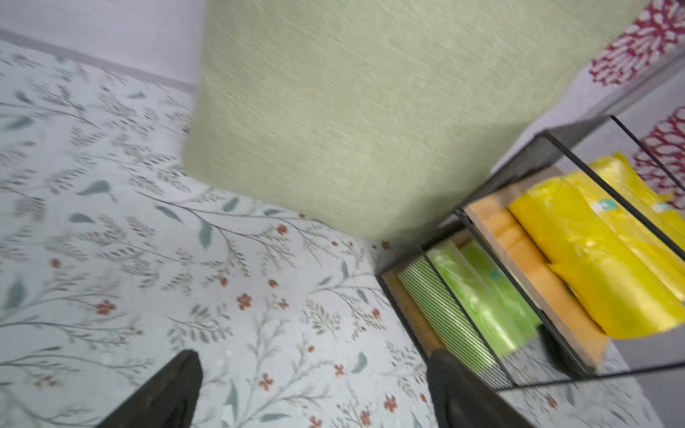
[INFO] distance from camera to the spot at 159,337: 227 mm
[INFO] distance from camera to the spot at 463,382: 80 mm
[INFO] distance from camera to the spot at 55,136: 275 mm
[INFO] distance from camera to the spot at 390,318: 350 mm
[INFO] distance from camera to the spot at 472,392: 76 mm
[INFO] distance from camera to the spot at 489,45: 218 mm
